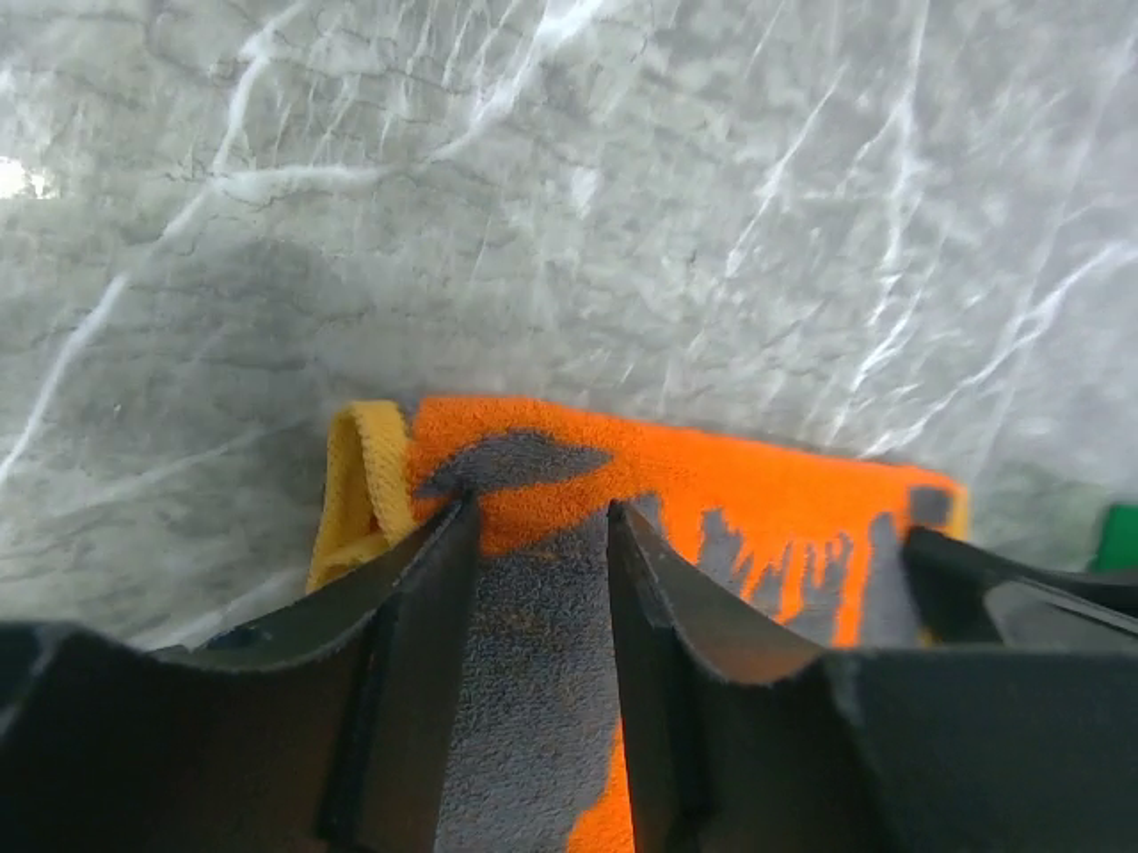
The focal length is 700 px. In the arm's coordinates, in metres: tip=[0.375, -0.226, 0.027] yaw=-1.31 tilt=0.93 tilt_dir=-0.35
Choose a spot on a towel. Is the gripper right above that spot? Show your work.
Towel: pixel (795, 528)
Where the gripper would land: (513, 503)
Error right in the image ≈ 0.099 m
Error up in the image ≈ -0.022 m
Image right, in the arm's axes = (cos(yaw), sin(yaw)) = (cos(-1.31), sin(-1.31)) = (0.258, -0.966)
Image up, in the arm's axes = (-sin(yaw), cos(yaw)) = (0.966, 0.258)
Move = error right × image right + error up × image up = 0.099 × (0.258, -0.966) + (-0.022) × (0.966, 0.258) = (0.004, -0.101) m
Target = tip + move = (0.375, -0.226) + (0.004, -0.101) = (0.379, -0.327) m
Length of the move = √(0.004² + (-0.101)²) = 0.101 m
Lined up (within 0.02 m)? 0.101 ≥ 0.02, so no
